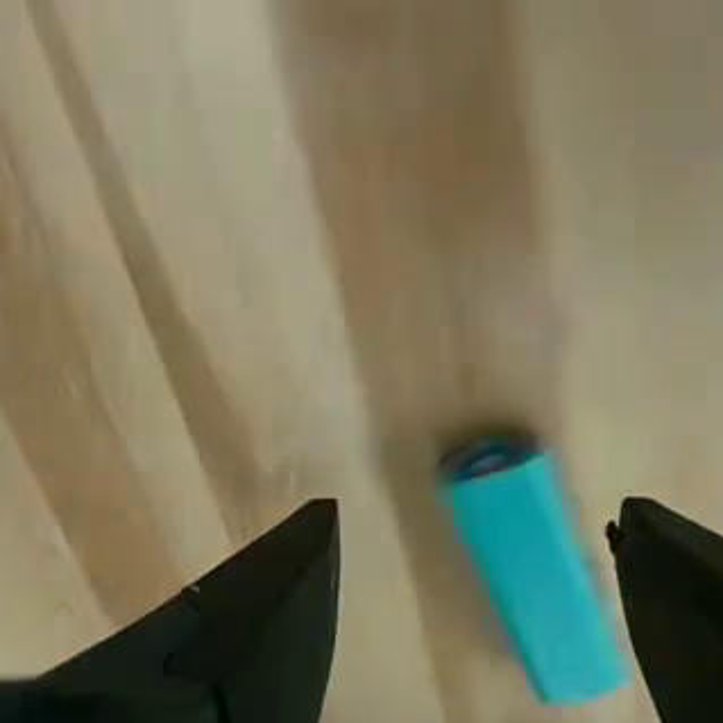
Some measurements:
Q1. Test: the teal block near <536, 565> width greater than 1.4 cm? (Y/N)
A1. Y

